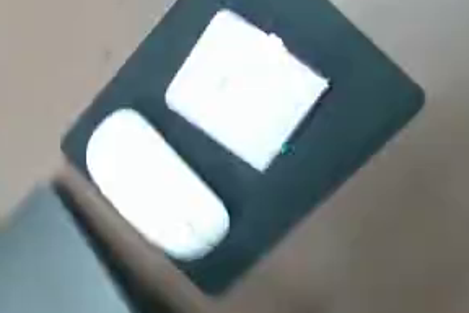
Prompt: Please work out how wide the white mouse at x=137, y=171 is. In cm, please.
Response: Just about 5.8 centimetres.

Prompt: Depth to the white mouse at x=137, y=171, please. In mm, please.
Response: It's 432 millimetres away.

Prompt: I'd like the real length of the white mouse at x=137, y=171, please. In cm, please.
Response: 11.8 centimetres or so.

